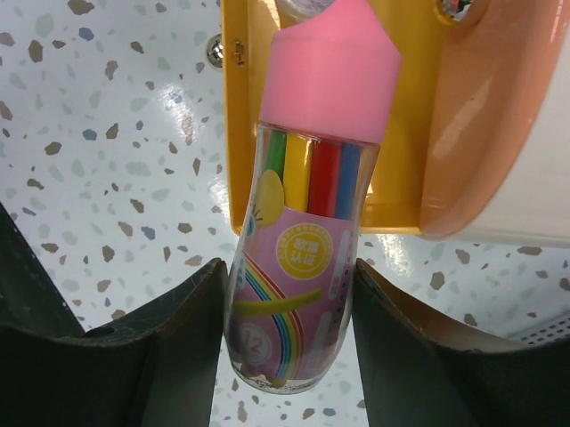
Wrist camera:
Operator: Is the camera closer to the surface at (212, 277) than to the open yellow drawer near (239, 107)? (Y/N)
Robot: Y
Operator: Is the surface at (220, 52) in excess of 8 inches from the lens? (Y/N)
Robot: Y
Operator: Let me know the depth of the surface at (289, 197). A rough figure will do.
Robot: Approx. 0.11 metres
